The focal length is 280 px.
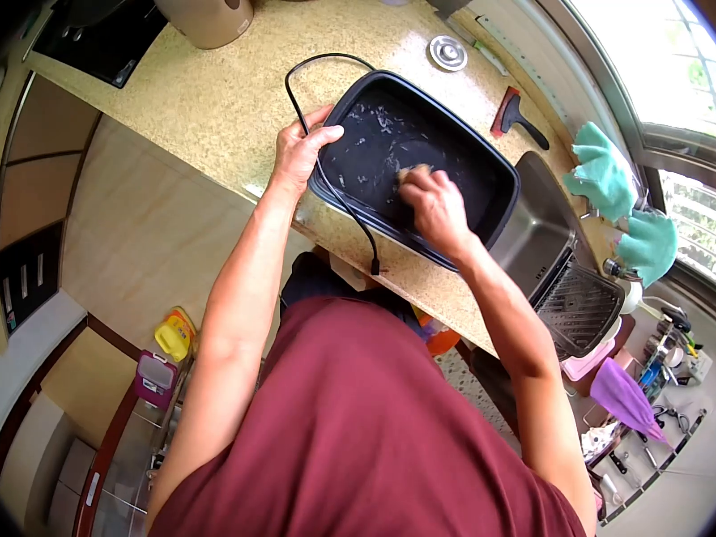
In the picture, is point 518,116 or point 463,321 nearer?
point 518,116

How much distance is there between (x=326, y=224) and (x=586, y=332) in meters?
0.681

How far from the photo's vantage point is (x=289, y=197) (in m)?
0.356

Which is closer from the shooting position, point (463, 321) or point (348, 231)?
point (348, 231)

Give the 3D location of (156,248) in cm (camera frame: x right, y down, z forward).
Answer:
(-111.4, -12.0, 122.9)

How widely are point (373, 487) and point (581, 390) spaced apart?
39.78 inches

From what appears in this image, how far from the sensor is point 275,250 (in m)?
0.345

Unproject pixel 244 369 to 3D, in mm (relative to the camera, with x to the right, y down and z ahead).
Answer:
(-131, 115, 283)

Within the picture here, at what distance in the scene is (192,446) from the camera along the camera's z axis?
0.170 meters

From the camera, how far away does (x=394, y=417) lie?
219mm

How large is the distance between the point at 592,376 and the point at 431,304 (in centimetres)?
70.6

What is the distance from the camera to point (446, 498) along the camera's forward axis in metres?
0.143

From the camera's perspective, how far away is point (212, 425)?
192 millimetres

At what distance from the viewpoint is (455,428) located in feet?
0.698

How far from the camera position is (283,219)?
354 mm

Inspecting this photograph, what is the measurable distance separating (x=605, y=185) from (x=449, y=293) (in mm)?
436

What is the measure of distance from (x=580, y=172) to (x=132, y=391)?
2047 mm

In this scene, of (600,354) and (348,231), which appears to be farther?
(600,354)

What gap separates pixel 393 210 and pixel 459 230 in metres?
0.134

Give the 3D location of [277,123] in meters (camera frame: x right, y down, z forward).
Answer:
(-0.147, -0.265, 0.439)

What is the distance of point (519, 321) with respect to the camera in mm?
315
